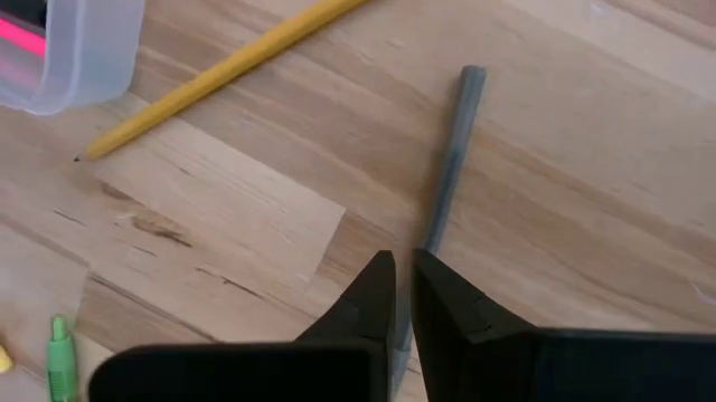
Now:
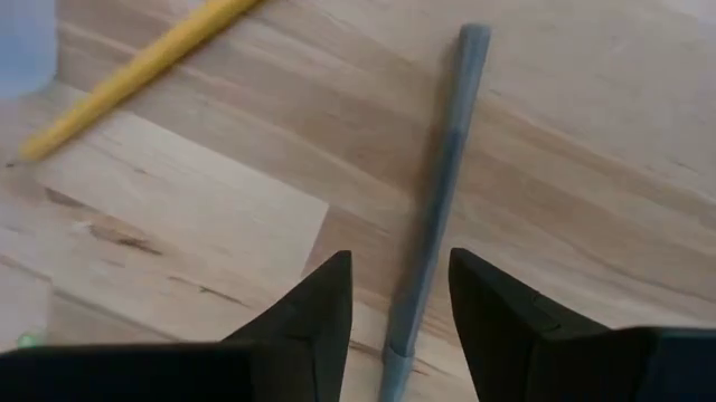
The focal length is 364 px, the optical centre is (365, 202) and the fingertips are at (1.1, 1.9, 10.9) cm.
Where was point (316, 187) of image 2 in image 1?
[335, 193]
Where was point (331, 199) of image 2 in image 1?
[347, 204]
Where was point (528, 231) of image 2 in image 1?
[515, 242]
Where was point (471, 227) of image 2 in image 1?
[465, 235]
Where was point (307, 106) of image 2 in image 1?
[332, 124]
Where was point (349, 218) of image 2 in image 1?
[361, 222]
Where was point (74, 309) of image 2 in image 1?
[105, 295]
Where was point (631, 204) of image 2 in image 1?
[605, 223]
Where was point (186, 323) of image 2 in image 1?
[207, 312]
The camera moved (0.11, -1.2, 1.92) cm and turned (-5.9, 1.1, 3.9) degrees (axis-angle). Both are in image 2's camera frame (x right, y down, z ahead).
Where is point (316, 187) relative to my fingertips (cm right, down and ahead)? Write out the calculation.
Match in image 1: (335, 193)
Lens distortion: small
With the camera's turn undone = (335, 193) rotated by (5.9, -1.1, -3.9) degrees = (326, 158)
Parallax in y = 158 − 187 = -29 px
Pixels from centre = 158 − 202 = -44 px
Depth = (focal length × move down − pixels from centre × move ahead) ÷ parallax = (364 × (-1.2) − (-44) × 1.92) ÷ (-29) = (-436.8 − (-84.48)) ÷ (-29) = -352.32 ÷ (-29) = 12.1 cm
Right of the camera = (x − centre x) × depth ÷ focal length = (316 − 365) × 12.1 ÷ 364 = -1.6 cm
Down from the camera = (y − centre y) × depth ÷ focal length = (187 − 202) × 12.1 ÷ 364 = -0.5 cm
From the fingertips = (right, down, depth) − fingertips = (-1.6, -0.5, 12.1) − (1.1, 1.9, 10.9) = (-2.7, -2.4, 1.2) cm
If I closed now, would that point be between the fingertips? no
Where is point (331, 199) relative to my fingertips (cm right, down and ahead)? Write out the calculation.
Match in image 1: (347, 204)
Lens distortion: small
With the camera's turn undone = (347, 204) rotated by (5.9, -1.1, -3.9) degrees = (339, 168)
Parallax in y = 168 − 199 = -31 px
Pixels from centre = 168 − 202 = -34 px
Depth = (focal length × move down − pixels from centre × move ahead) ÷ parallax = (364 × (-1.2) − (-34) × 1.92) ÷ (-31) = (-436.8 − (-65.28)) ÷ (-31) = -371.52 ÷ (-31) = 12.0 cm
Right of the camera = (x − centre x) × depth ÷ focal length = (331 − 365) × 12.0 ÷ 364 = -1.1 cm
Down from the camera = (y − centre y) × depth ÷ focal length = (199 − 202) × 12.0 ÷ 364 = -0.1 cm
From the fingertips = (right, down, depth) − fingertips = (-1.1, -0.1, 12.0) − (1.1, 1.9, 10.9) = (-2.2, -2.0, 1.1) cm
If I closed now, would that point be between the fingertips? no
